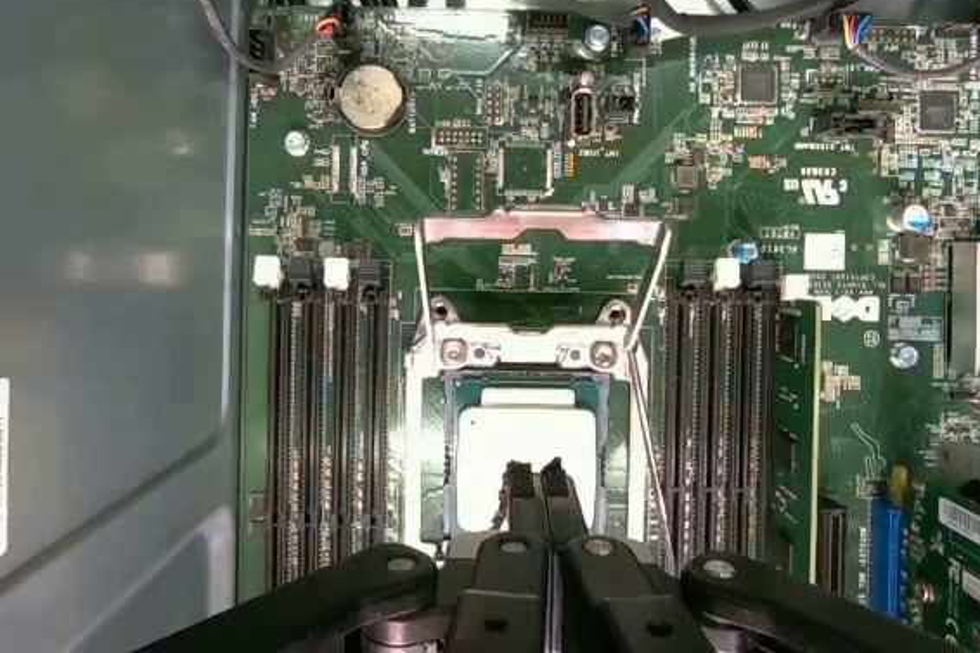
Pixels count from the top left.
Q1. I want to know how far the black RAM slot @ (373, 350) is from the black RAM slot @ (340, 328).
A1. About 0.012 meters

